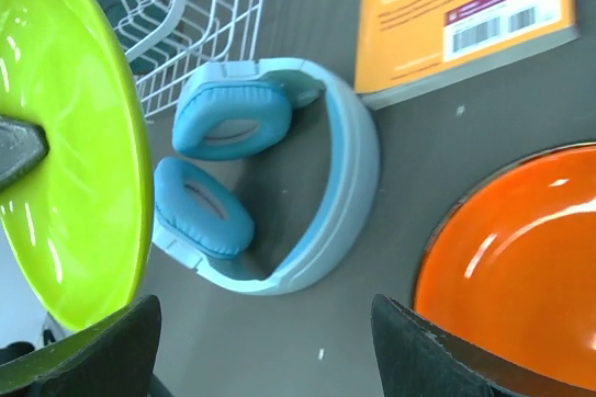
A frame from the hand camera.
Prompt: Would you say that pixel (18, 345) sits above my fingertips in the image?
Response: no

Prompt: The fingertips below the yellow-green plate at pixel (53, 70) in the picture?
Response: yes

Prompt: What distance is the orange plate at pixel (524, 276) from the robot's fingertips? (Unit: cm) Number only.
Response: 14.1

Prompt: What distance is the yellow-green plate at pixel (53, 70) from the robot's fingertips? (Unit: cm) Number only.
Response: 13.7

